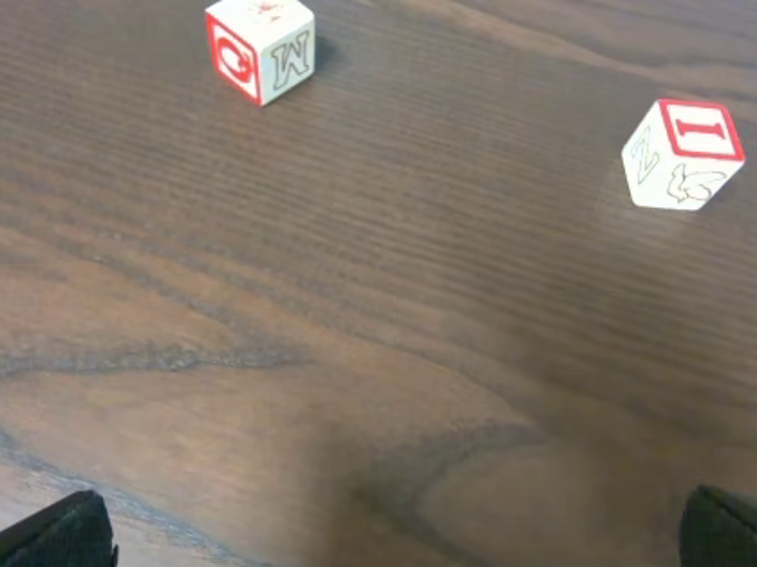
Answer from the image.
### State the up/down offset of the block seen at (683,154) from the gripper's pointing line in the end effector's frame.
up by 3.9 centimetres

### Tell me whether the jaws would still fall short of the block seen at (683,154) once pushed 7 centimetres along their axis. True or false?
true

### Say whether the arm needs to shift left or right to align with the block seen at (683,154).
right

